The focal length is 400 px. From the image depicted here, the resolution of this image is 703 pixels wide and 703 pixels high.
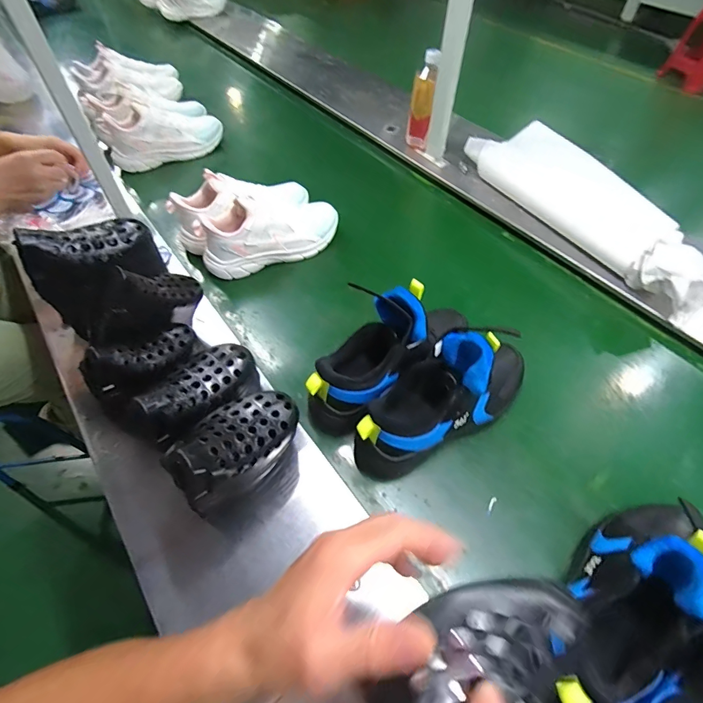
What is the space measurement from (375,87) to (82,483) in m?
1.54

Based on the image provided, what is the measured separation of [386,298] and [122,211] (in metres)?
0.44

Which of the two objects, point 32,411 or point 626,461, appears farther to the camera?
point 32,411

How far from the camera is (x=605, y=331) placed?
672 millimetres

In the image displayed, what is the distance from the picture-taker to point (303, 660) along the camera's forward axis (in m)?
0.21

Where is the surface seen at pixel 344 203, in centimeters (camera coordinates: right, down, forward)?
(-1.4, -31.8, 85.4)

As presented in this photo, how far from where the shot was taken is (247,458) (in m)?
0.40

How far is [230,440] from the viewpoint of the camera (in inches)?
15.33

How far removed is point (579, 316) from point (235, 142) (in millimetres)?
928

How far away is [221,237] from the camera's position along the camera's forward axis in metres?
0.69

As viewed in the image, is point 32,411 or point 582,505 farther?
point 32,411

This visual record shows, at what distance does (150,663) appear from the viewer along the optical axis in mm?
259

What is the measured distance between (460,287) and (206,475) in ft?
1.76

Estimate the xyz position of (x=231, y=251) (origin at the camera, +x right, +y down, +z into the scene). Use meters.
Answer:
(-0.211, -0.175, 0.702)

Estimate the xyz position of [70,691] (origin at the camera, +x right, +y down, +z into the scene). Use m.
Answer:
(-0.183, 0.221, 0.260)

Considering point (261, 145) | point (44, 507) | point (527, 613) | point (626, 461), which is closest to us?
point (527, 613)

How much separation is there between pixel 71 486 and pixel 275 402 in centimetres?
129.5

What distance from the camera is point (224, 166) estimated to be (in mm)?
1056

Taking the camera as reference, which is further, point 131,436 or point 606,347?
point 606,347

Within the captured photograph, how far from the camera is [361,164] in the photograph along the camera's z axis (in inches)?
36.72

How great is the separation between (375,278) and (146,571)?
1.850ft

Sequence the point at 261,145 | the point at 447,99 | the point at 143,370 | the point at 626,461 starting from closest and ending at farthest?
the point at 143,370, the point at 626,461, the point at 447,99, the point at 261,145

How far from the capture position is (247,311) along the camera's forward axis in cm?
71.1
